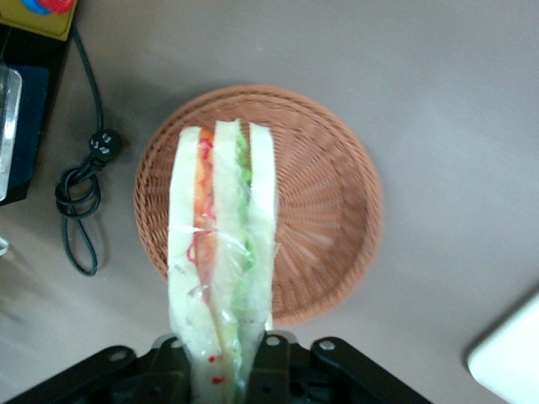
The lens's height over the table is 409 mm.
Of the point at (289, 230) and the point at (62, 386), the point at (289, 230) is lower.
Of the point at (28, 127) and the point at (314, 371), the point at (314, 371) is higher.
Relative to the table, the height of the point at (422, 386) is 0 mm.
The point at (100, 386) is 336 mm above the table.
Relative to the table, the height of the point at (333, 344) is 310 mm.
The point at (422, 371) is 0 mm above the table.
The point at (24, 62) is 63 mm above the table.
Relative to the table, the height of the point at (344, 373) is 325 mm.
